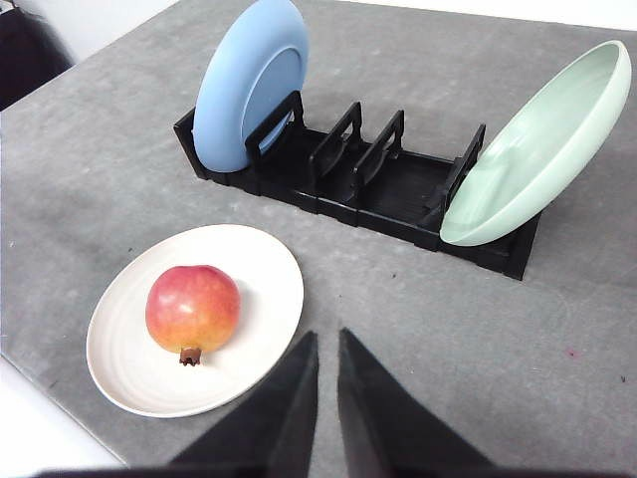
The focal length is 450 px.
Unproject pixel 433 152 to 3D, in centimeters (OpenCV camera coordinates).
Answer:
(12.7, -10.2, 54.1)

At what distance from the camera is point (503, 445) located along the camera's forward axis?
32.3 centimetres

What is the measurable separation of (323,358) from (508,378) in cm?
14.8

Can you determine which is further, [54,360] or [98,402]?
[54,360]

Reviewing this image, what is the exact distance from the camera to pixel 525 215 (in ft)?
1.040

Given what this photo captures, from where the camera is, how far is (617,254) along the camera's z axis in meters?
0.410

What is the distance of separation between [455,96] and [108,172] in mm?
480

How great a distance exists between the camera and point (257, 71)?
43.3cm

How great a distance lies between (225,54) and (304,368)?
1.236 feet

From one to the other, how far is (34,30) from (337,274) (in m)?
1.626

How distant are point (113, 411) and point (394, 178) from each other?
361mm

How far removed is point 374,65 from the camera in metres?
0.691

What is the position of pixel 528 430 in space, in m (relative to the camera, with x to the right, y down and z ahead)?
(0.145, 0.139, 0.327)

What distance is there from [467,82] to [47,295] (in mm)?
583

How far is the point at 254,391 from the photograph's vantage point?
7.8 centimetres

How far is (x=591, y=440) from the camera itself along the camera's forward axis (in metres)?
0.316

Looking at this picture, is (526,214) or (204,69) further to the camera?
(204,69)

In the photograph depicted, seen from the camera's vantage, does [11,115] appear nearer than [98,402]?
No

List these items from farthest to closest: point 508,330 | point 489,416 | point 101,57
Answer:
point 101,57 > point 508,330 > point 489,416

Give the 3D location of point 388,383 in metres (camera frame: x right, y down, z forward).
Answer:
(0.011, 0.027, 0.082)

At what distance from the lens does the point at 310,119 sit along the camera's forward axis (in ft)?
2.055

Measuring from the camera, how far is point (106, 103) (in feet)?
2.443

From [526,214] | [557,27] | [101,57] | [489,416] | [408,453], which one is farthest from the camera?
[101,57]
